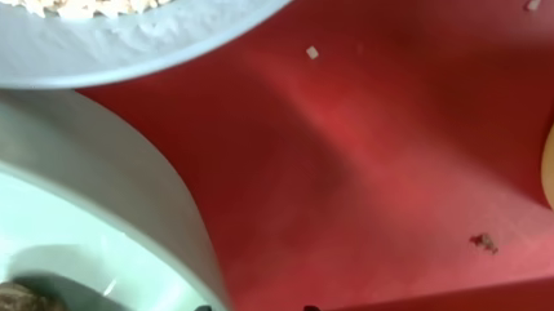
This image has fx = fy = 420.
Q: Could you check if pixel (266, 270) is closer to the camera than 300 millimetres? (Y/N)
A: Y
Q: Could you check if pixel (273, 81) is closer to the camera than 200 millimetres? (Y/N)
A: Y
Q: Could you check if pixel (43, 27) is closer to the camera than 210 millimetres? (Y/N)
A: Y
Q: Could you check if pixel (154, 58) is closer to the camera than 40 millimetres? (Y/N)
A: N
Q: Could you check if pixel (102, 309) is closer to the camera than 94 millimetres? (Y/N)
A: N
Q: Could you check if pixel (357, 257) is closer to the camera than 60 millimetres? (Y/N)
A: N
